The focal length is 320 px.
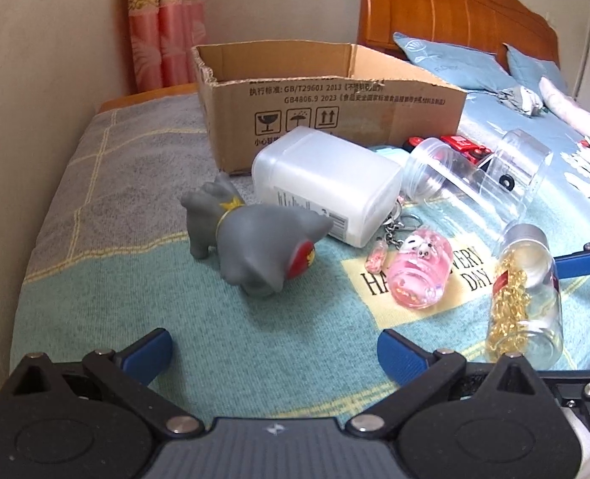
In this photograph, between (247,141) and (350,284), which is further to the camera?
(247,141)

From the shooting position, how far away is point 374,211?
17.9 cm

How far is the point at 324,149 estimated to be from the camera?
200 mm

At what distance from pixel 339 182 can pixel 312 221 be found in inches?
1.42

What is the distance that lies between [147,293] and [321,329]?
3.87 inches

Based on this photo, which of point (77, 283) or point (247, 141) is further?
point (247, 141)

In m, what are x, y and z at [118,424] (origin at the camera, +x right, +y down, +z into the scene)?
(-0.035, 0.037, 0.048)

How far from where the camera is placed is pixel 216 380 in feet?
0.42

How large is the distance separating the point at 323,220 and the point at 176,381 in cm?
10.7

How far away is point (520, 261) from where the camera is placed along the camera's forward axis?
0.16 meters

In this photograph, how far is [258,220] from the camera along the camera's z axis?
15.2 cm

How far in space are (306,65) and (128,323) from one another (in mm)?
432

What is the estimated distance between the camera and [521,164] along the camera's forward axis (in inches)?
7.92

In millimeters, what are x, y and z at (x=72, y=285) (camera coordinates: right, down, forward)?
(-138, 27, 160)

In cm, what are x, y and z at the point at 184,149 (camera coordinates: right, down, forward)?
(-9.9, -8.3, 26.6)

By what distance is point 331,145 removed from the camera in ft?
0.67

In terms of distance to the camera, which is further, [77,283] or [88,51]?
[88,51]

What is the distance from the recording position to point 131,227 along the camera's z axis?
197mm

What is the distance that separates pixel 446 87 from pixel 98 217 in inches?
12.60

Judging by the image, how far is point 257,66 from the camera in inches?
16.00

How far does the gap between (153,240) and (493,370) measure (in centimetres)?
19.5

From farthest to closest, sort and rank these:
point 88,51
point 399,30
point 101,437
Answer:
point 399,30
point 88,51
point 101,437

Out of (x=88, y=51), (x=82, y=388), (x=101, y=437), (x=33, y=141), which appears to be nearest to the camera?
(x=101, y=437)
